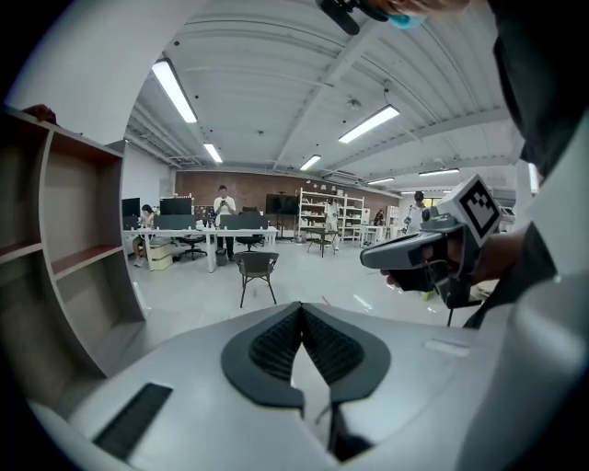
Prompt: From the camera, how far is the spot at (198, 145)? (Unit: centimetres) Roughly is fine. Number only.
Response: 300

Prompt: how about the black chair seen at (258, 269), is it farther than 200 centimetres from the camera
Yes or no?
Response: No.

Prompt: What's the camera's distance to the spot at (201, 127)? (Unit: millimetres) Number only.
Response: 2276

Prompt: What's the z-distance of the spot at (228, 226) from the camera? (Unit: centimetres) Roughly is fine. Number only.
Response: 225

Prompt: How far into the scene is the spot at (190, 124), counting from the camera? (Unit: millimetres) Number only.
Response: 1923

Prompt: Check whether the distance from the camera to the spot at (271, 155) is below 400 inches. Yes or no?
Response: Yes.

